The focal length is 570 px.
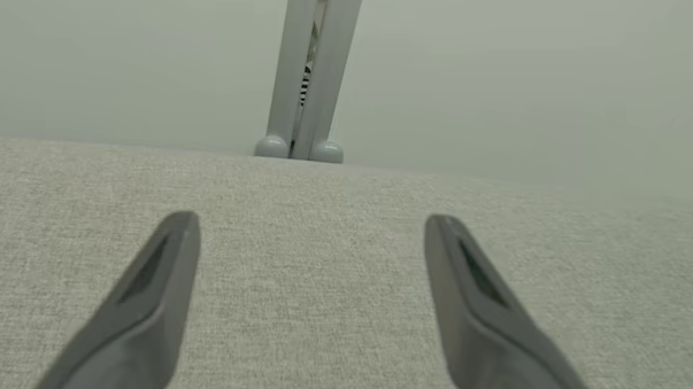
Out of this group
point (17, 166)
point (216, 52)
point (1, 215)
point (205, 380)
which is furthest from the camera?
point (216, 52)

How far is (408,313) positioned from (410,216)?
0.293 feet

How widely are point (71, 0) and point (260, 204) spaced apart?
0.389 m

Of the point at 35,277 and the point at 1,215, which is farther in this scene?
the point at 1,215

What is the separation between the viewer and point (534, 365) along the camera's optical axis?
7.3 centimetres

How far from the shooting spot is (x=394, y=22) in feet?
2.059

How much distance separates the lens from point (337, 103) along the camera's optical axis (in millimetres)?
665

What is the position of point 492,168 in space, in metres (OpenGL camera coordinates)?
(0.193, 0.035, -0.767)

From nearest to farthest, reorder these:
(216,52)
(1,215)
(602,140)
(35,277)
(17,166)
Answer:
1. (35,277)
2. (1,215)
3. (17,166)
4. (216,52)
5. (602,140)

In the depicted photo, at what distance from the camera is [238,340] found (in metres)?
0.200

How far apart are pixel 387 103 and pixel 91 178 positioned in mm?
453

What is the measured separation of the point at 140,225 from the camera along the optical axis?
9.70 inches

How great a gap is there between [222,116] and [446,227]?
1.869 ft

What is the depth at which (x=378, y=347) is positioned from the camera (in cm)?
21.4

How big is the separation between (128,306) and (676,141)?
2.943 feet

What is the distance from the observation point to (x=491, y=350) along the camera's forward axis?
0.077m

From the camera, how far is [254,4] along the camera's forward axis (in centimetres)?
58.1

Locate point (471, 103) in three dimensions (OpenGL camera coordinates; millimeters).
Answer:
(153, 112, -707)

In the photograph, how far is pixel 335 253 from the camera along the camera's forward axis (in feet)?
0.861

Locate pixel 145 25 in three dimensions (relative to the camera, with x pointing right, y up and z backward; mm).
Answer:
(-207, 176, -563)

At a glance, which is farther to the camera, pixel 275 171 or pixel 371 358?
pixel 275 171

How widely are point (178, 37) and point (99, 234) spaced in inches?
15.59
